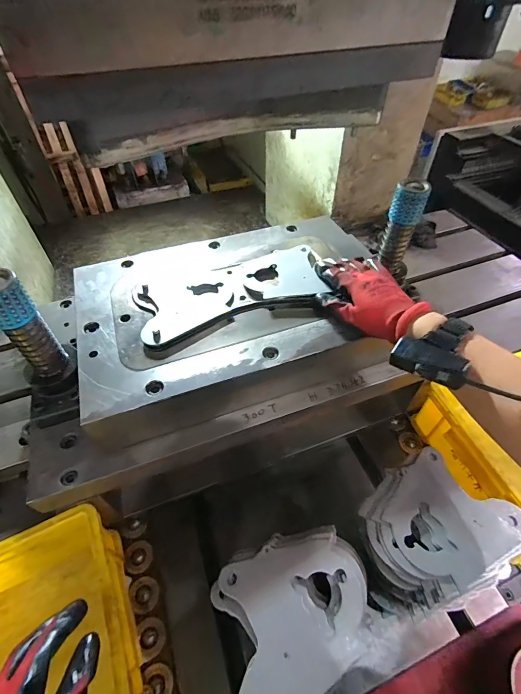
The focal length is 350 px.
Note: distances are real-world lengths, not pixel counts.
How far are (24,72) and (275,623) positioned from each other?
0.502 m

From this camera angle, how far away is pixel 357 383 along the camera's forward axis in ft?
1.711

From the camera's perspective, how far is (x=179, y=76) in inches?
9.30

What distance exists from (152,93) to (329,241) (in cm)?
42.4

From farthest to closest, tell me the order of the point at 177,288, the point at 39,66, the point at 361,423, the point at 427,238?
the point at 427,238
the point at 361,423
the point at 177,288
the point at 39,66

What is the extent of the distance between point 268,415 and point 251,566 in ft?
0.585

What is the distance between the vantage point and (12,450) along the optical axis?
0.624 metres

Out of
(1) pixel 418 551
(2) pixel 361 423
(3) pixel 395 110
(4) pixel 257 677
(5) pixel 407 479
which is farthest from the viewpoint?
(3) pixel 395 110

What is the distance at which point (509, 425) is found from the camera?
33.7cm

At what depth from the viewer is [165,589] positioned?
1.724ft

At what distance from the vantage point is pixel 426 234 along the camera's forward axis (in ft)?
3.643

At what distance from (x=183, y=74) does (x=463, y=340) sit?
0.355 meters

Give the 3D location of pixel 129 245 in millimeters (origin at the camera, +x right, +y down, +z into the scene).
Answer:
(-604, -472, 1563)

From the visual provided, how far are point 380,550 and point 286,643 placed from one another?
135 millimetres

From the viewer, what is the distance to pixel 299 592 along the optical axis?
14.65 inches

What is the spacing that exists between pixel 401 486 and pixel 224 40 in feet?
1.557

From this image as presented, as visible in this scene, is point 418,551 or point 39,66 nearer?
point 39,66

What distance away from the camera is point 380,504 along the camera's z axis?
420 mm

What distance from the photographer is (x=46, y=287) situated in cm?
124.1

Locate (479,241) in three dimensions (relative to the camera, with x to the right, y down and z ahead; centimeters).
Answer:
(70.5, -34.2, 111.3)

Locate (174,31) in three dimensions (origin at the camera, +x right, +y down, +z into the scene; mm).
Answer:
(-57, -210, 222)

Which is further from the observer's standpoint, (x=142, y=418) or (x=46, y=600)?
(x=46, y=600)

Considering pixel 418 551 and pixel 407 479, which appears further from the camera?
pixel 407 479
